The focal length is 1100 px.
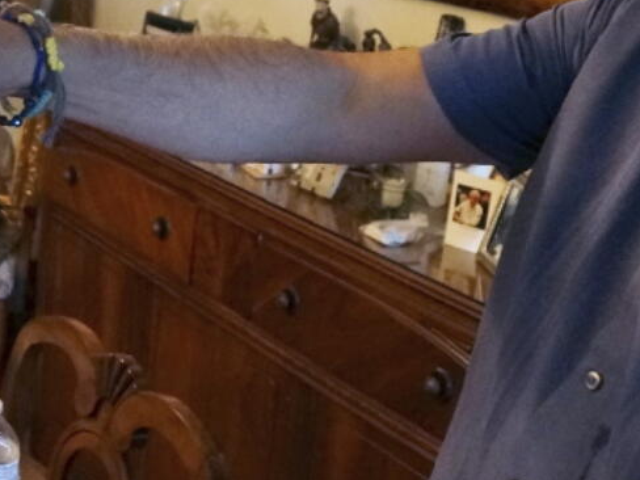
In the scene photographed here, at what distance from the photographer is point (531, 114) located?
3.87 ft

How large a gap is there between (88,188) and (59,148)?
0.15 meters

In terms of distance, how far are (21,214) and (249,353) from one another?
3.51 feet

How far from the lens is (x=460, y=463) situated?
43.2 inches

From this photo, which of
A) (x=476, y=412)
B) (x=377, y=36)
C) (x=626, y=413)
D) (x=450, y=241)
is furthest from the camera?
(x=377, y=36)

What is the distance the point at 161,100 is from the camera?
1.11 m

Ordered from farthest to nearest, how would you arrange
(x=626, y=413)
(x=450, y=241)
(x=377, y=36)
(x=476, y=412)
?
(x=377, y=36) → (x=450, y=241) → (x=476, y=412) → (x=626, y=413)

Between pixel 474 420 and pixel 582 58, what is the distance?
1.28 feet

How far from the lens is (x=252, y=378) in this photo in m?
2.18

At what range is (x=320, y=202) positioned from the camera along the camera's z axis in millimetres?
2089

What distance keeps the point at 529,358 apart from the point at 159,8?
2.18m

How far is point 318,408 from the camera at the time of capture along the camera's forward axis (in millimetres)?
2039

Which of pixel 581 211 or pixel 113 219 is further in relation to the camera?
pixel 113 219

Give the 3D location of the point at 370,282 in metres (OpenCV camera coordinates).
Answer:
(0.09, 0.07, 1.88)

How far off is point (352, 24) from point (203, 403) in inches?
36.0

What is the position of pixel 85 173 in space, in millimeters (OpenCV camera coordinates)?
(-545, -156, 2552)

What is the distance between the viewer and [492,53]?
1.17 meters

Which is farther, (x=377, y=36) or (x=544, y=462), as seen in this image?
(x=377, y=36)

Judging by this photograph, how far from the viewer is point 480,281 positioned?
5.85ft

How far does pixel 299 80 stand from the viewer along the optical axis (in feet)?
3.80

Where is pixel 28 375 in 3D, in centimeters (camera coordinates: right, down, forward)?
(-41, 19, 156)

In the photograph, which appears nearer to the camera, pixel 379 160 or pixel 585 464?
pixel 585 464

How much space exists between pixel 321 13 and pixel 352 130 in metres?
1.29
